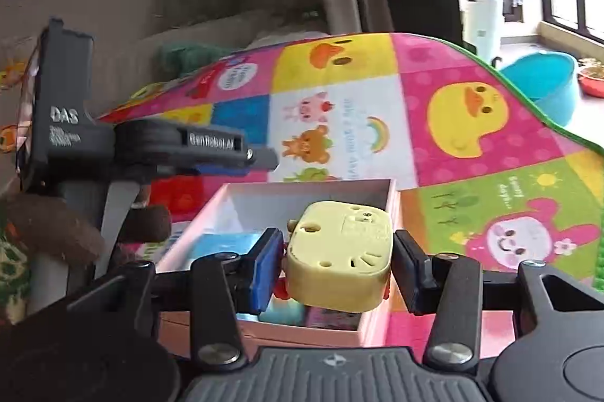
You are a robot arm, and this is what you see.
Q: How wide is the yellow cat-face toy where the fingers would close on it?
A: about 3.2 centimetres
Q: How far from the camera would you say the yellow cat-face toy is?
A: about 11.5 centimetres
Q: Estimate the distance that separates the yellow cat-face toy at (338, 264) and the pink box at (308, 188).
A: about 30.2 centimetres
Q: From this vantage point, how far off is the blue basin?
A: about 108.4 centimetres
